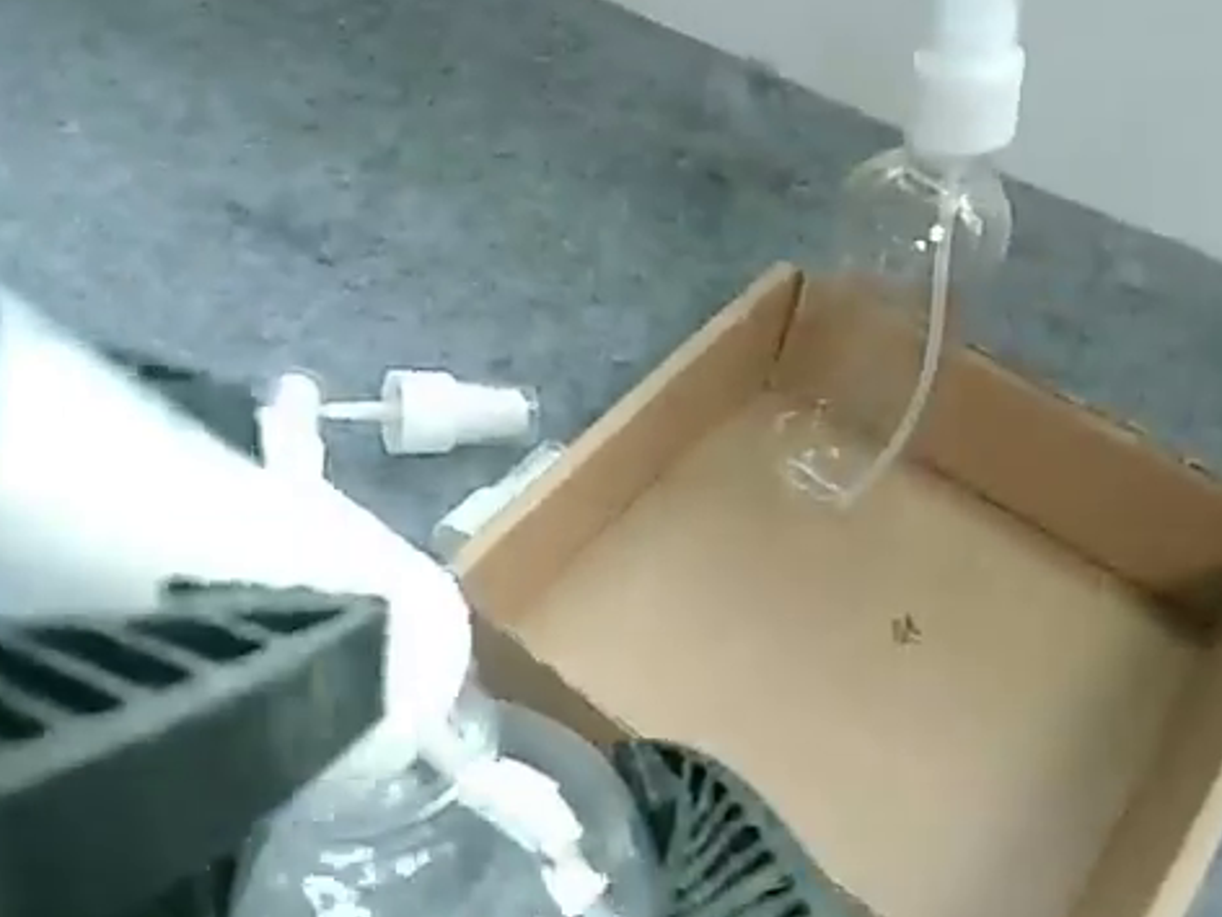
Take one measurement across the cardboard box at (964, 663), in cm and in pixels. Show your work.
Actual size ≈ 15.3 cm
Edges: (637, 389), (1205, 865)
Size in the image = sqrt((1205 - 637)^2 + (865 - 389)^2) = 741 px
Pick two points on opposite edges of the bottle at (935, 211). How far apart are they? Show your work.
Actual size ≈ 3.7 cm
Edges: (844, 185), (1008, 232)
Size in the image = sqrt((1008 - 844)^2 + (232 - 185)^2) = 171 px
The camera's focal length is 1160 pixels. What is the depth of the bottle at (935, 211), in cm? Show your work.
Depth = focal length * actual size / size in the image = 1160 * 3.7 / 171 = 25.1 cm
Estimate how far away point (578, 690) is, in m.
0.233
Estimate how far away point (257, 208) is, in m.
0.385
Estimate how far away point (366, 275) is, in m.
0.369
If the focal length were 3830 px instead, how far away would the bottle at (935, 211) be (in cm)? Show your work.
Depth = focal length * actual size / size in the image = 3830 * 3.7 / 171 = 82.9 cm
